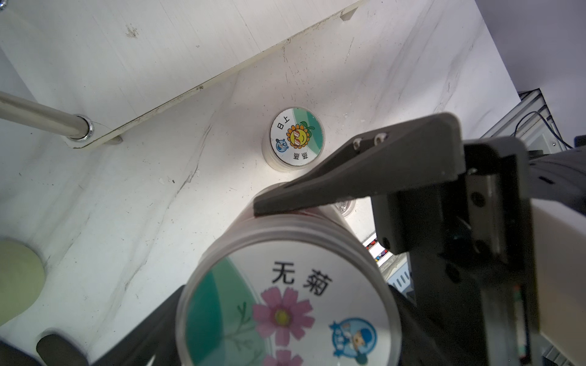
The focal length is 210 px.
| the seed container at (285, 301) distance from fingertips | 3 cm |
